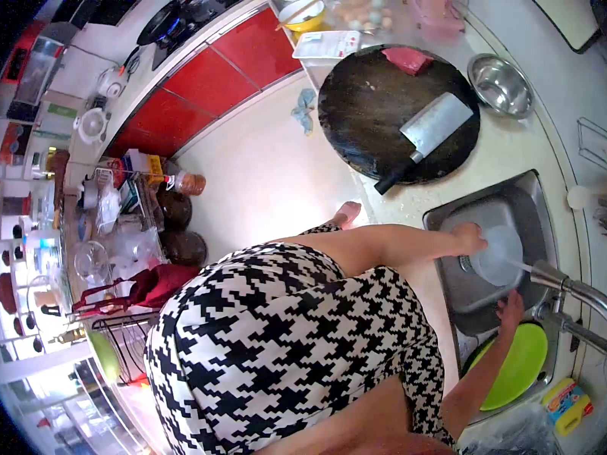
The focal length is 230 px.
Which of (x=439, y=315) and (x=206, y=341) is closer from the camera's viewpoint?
(x=206, y=341)

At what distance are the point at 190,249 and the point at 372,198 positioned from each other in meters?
1.368

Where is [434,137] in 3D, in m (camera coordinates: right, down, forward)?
(0.269, -0.190, 0.400)

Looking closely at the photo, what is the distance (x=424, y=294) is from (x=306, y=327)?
398 millimetres

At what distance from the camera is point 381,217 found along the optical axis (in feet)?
1.632

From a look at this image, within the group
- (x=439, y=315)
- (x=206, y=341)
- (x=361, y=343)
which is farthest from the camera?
(x=439, y=315)

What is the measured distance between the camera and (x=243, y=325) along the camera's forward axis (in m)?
0.111

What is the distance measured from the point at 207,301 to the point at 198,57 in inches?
48.23

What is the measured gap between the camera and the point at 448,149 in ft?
1.306

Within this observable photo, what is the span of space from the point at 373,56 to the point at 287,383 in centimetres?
64.2

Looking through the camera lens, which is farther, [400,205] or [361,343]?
[400,205]

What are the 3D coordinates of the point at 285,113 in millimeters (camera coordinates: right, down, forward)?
(-143, -833, 1554)

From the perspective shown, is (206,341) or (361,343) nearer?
(206,341)

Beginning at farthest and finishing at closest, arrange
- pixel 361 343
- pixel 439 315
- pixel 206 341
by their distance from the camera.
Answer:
pixel 439 315, pixel 361 343, pixel 206 341

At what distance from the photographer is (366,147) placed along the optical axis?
45.7cm

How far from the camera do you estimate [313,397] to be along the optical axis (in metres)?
0.114

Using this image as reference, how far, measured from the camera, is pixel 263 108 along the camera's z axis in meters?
1.562

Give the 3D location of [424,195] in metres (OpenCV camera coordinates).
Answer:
(0.264, -0.071, 0.456)

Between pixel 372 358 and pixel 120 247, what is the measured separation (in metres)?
1.257

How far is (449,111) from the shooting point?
38.8 cm

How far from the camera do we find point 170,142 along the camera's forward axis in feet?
4.689

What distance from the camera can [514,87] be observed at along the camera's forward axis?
1.015ft

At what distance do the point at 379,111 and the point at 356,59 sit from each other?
169 mm
